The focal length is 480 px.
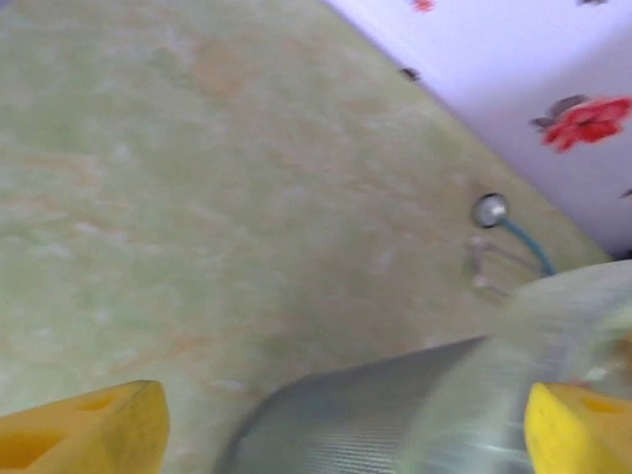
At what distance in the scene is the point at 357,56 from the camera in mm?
564

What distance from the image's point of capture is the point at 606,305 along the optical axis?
0.566 ft

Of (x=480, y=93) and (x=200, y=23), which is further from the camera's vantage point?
(x=480, y=93)

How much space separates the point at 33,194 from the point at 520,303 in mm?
331

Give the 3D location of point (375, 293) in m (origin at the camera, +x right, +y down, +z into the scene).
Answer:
(0.060, 0.057, 0.475)

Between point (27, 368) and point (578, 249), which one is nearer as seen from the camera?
point (27, 368)

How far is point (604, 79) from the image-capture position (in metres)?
0.526

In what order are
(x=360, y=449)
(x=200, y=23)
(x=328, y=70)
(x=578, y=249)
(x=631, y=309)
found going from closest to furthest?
(x=631, y=309)
(x=360, y=449)
(x=200, y=23)
(x=328, y=70)
(x=578, y=249)

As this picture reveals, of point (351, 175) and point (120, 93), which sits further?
point (351, 175)

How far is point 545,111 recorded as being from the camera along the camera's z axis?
58.8 cm

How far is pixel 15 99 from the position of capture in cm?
35.9

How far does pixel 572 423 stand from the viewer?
7.7cm

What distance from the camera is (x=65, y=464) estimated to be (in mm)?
66

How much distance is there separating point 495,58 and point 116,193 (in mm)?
449

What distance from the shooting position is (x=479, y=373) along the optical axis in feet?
0.520

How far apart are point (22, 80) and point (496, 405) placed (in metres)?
0.395

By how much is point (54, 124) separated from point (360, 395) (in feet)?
0.990

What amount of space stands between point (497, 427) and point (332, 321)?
1.008 feet

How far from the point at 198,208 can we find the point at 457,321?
0.305m

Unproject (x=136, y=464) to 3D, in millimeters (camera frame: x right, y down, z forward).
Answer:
(-32, 41, 87)

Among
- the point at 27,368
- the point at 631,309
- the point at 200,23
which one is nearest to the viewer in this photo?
the point at 631,309

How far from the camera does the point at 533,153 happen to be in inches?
25.46

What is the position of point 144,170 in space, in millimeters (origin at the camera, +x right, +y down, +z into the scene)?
(-140, -54, 393)
